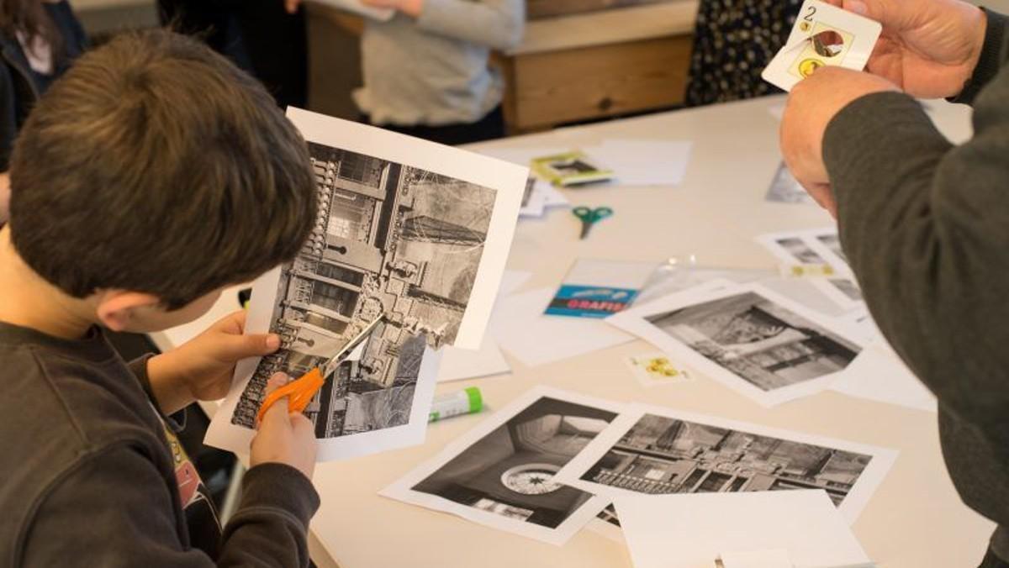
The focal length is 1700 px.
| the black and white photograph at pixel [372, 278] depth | 1.31m |
